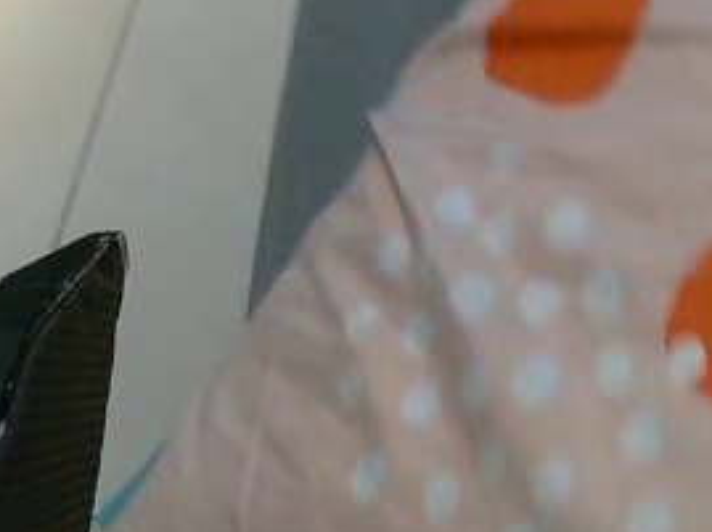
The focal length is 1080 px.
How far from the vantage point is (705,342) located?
0.967 ft

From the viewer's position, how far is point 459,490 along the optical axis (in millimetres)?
317

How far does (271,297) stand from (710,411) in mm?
168

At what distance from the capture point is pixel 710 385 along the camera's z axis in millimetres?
291

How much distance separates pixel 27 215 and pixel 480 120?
0.837 m

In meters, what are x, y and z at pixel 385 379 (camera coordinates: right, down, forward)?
(0.009, 0.034, 0.339)

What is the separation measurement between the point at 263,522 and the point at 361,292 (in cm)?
7.8

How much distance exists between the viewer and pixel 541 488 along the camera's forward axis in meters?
0.304

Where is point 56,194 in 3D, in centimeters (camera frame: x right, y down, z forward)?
(-30.6, -7.5, 110.5)

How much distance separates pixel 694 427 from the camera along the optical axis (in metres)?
0.290

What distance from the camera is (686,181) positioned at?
0.311 meters

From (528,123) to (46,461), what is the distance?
0.910ft

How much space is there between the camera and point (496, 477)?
31.1 centimetres

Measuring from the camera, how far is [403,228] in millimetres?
356

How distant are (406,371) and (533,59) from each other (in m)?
0.113

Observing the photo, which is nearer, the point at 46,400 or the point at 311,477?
the point at 46,400

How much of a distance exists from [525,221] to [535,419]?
0.199 feet

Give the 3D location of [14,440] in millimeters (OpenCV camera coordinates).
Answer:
(-25, 13, 82)

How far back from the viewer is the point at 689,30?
1.072 ft
